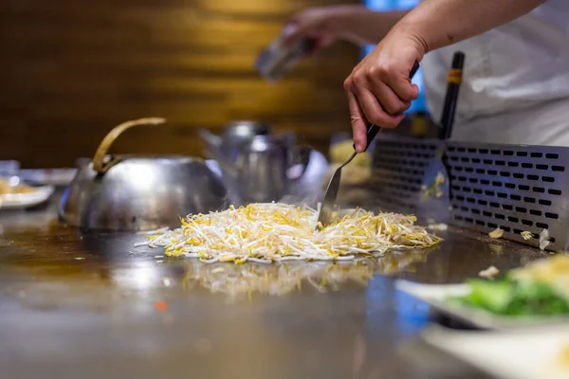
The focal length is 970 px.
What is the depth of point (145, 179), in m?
1.383
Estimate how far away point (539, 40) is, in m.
1.334
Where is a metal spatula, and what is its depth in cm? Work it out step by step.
Pixel: (338, 173)
Opposite edges: (317, 226), (415, 62)
Apparent size = √((415 − 317)² + (226 − 62)²) = 191 px
Physical size ≈ 25.1 cm
Distance = focal length × physical size ÷ apparent size = 970 × 25.1 ÷ 191 = 127.5 cm
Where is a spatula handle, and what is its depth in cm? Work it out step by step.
Pixel: (376, 128)
Opposite edges: (355, 149), (418, 63)
Apparent size = √((418 − 355)² + (149 − 63)²) = 107 px
Physical size ≈ 13.7 cm
Distance = focal length × physical size ÷ apparent size = 970 × 13.7 ÷ 107 = 124.2 cm
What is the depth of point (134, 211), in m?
1.375
